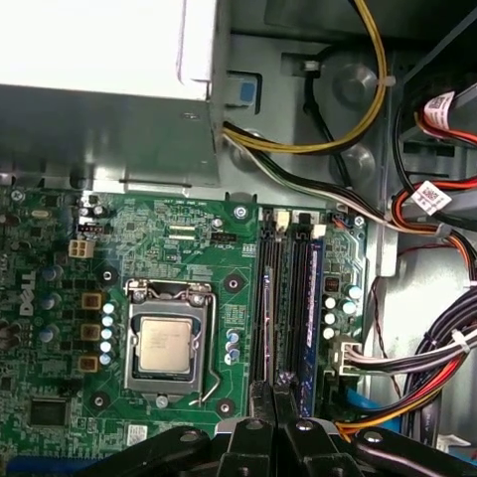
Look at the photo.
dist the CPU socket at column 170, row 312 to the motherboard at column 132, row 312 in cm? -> Somewhere around 2 cm.
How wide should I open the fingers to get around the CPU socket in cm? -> About 5 cm.
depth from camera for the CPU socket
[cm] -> The camera is 23 cm from the CPU socket.
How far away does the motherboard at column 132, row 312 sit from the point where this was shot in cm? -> That's 23 cm.
